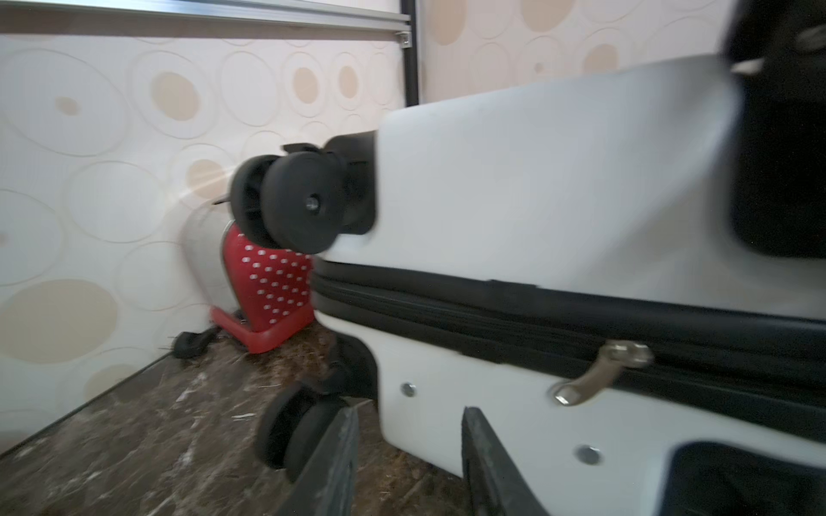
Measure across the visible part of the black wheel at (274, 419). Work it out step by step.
True size ≈ 2.3 cm
Endpoints: (263, 414), (294, 429)
Size in the image = √((294 − 263)² + (429 − 414)²) = 34 px
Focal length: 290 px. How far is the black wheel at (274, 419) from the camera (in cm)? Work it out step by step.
Depth = focal length × true size ÷ size in the image = 290 × 2.3 ÷ 34 = 19.6 cm
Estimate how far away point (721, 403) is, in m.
0.111
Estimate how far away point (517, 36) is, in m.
0.618
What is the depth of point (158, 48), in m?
0.386
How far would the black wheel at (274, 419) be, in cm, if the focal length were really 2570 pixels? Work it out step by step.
Depth = focal length × true size ÷ size in the image = 2570 × 2.3 ÷ 34 = 173.9 cm
